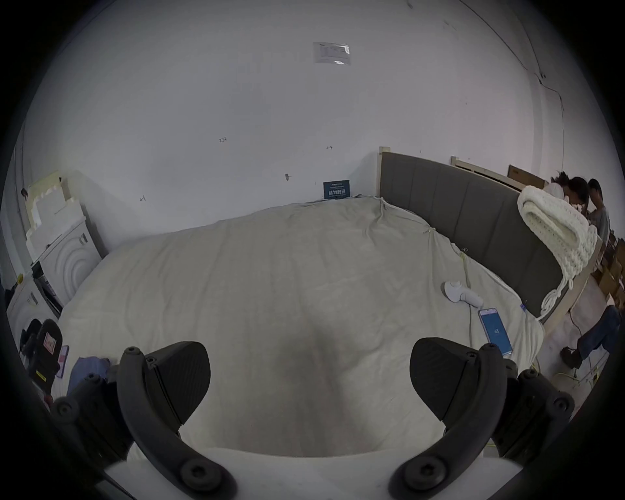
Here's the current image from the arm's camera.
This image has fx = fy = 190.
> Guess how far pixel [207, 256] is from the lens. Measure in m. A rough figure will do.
About 0.67 m.
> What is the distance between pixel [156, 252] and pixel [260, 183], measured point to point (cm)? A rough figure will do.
About 71 cm.
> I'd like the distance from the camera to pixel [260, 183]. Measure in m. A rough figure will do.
About 1.03 m.
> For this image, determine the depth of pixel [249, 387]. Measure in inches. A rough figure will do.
About 11 in.
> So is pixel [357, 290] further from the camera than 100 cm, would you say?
No.
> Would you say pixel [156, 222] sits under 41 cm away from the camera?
No.
